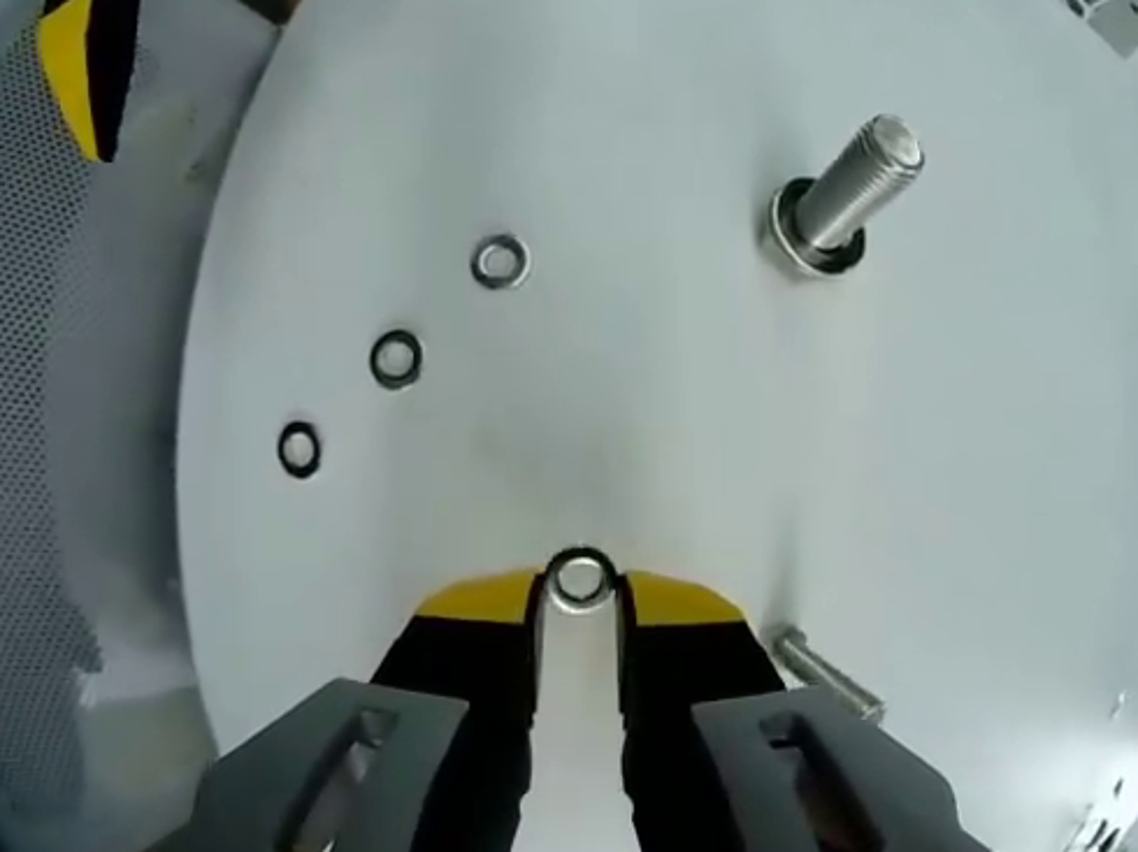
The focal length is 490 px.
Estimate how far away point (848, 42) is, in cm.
17.6
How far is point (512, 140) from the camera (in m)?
0.16
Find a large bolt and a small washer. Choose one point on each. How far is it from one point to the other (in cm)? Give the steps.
Large bolt: at (818, 214), depth ≈ 12.6 cm
Small washer: at (500, 244), depth ≈ 15.6 cm
Offset in the image plane ≈ 9.5 cm
Depth offset = 15.6 - 12.6 = 3.0 cm
Total distance = √(offset in the image plane² + depth offset²) = √(9.5² + 3.0²) = 10.0 cm
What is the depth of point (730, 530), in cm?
13.8
